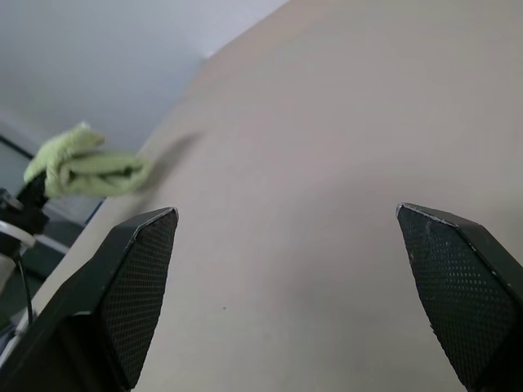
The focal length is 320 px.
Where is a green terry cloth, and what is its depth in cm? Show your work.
Location: (77, 169)
Edge pixels: (43, 145), (122, 194)
Size in the image = √((122 − 43)² + (194 − 145)²) = 93 px
Actual size ≈ 12.0 cm
Distance = focal length × actual size / size in the image = 320 × 12.0 / 93 = 41.3 cm
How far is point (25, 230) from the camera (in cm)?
39.9
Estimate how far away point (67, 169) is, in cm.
41.5
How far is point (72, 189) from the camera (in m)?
0.425
